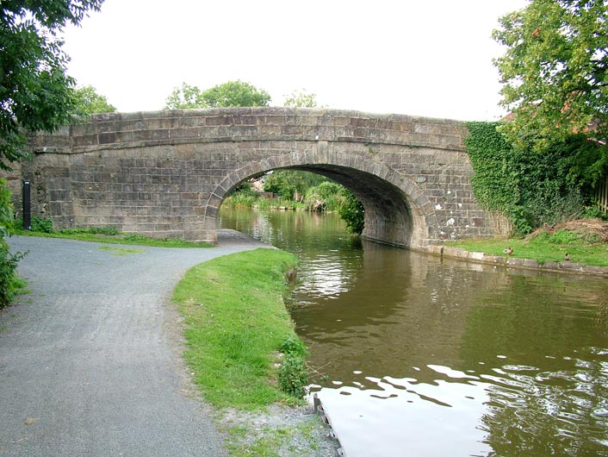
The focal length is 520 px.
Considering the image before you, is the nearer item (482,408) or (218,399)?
(218,399)

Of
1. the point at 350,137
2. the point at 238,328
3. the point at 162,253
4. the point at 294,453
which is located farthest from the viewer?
the point at 350,137

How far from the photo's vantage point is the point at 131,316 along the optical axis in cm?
628

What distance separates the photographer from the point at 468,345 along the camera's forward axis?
714 centimetres

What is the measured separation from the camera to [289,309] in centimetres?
893

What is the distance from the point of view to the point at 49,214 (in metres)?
14.1

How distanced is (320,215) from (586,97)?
3262 cm

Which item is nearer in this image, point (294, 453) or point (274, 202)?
point (294, 453)

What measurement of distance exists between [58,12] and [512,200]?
50.2ft

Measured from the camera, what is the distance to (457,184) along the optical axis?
1730cm

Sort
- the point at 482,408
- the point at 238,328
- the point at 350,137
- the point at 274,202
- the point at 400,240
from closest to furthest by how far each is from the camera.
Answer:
the point at 482,408 → the point at 238,328 → the point at 350,137 → the point at 400,240 → the point at 274,202

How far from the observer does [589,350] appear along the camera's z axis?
6.84 m

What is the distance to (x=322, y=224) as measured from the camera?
109 ft

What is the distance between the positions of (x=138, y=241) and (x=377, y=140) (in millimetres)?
7720

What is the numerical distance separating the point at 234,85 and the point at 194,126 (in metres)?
41.5

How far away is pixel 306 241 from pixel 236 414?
17576 millimetres

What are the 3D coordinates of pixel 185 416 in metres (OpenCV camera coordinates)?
(-0.87, 1.38, 3.82)

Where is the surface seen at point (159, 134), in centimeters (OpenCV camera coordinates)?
(-409, -265, 1478)

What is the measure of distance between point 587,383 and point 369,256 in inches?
444

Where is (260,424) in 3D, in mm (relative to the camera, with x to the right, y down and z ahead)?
(-320, 1443, 3844)

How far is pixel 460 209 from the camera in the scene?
17344mm

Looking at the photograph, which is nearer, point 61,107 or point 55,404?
point 55,404

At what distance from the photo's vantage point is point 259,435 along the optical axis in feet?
12.1
